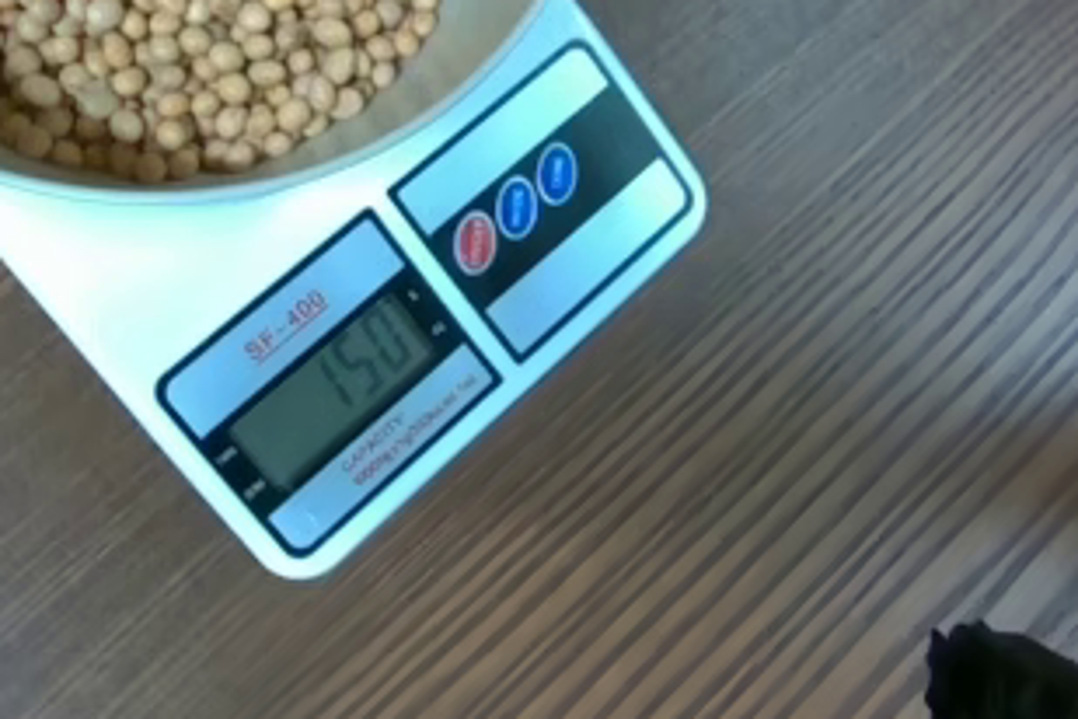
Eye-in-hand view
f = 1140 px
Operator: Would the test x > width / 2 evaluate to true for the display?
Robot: no
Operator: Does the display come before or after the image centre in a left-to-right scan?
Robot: before
